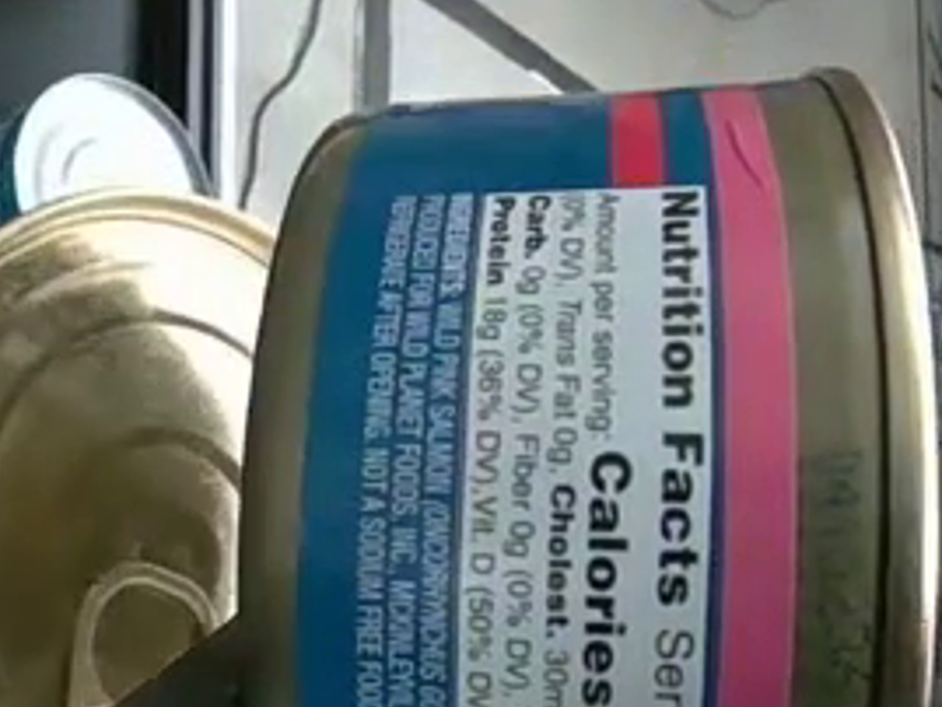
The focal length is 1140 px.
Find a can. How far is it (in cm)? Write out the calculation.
Position in the image: (590, 456)
Edge pixels: (248, 532), (934, 550)
Span in the image = sqrt((934 - 248)^2 + (550 - 532)^2) = 686 px
True span: about 4.5 cm
Depth = focal length * true span / span in the image = 1140 * 4.5 / 686 = 7.5 cm
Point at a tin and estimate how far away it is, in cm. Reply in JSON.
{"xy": [36, 540], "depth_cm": 12.6}
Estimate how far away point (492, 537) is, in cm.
7.5
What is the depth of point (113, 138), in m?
0.409
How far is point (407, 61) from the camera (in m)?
2.029
